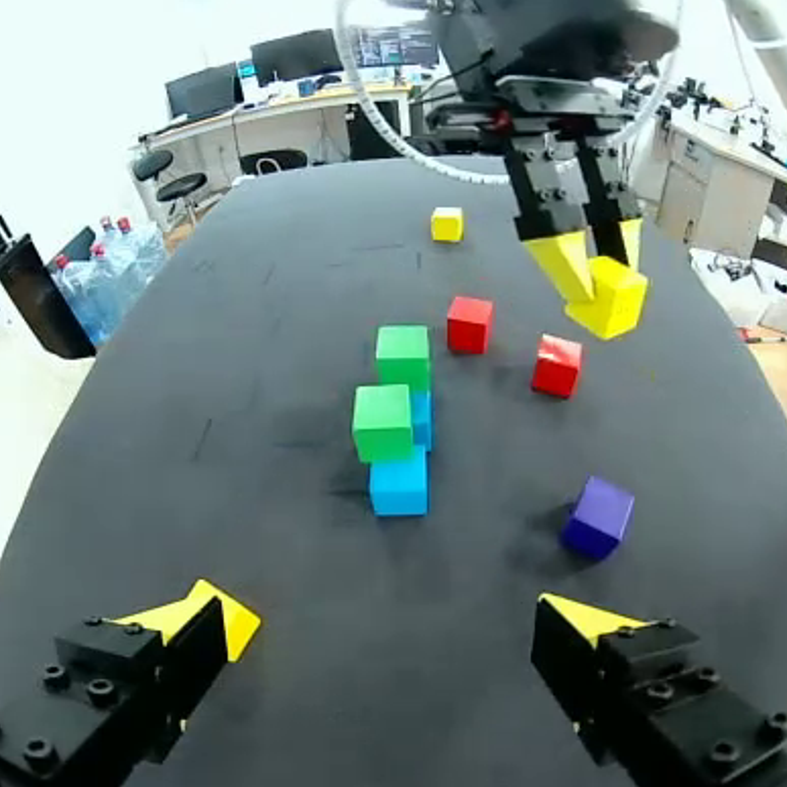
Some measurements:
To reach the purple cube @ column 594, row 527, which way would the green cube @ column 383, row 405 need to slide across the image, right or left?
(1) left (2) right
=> 2
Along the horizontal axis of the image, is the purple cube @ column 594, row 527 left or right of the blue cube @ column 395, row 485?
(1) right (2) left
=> 1
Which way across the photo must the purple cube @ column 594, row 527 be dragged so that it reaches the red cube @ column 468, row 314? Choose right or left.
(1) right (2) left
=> 2
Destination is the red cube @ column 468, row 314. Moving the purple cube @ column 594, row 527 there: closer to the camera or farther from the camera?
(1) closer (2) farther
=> 2
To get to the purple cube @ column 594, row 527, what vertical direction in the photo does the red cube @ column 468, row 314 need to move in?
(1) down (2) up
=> 1
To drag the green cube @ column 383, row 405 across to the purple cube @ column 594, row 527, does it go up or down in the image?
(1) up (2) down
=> 2
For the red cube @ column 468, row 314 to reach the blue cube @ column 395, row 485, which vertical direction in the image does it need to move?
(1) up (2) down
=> 2
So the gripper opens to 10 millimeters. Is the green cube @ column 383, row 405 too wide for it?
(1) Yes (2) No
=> 1
